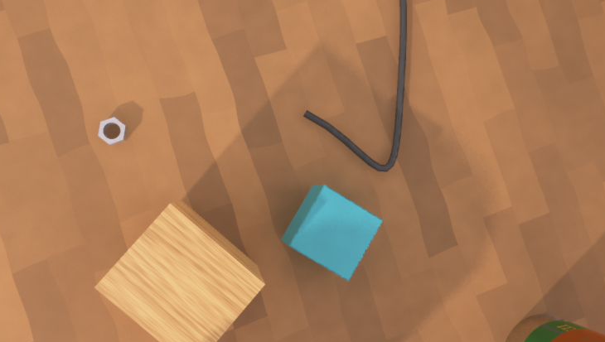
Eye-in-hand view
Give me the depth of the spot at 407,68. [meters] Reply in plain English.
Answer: The spot at 407,68 is at a depth of 0.288 m.
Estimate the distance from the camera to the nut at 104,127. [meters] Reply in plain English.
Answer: The distance from the camera to the nut at 104,127 is 0.256 m.
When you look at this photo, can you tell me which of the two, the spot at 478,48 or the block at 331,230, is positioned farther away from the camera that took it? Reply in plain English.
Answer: From the camera's viewpoint, the farther of the spot at 478,48 and the block at 331,230 is the spot at 478,48.
